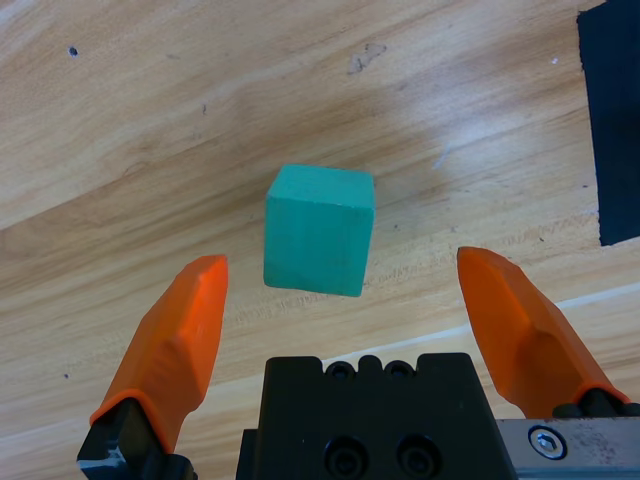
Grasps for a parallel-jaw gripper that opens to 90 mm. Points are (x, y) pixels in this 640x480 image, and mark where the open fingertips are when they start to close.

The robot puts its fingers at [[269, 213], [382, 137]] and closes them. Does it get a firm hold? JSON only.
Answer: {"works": false, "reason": "finger_hits_object"}

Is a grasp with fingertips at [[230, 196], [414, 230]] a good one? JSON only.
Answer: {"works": true}

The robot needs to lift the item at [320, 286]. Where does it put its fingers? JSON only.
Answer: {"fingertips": [[253, 209], [391, 224]]}

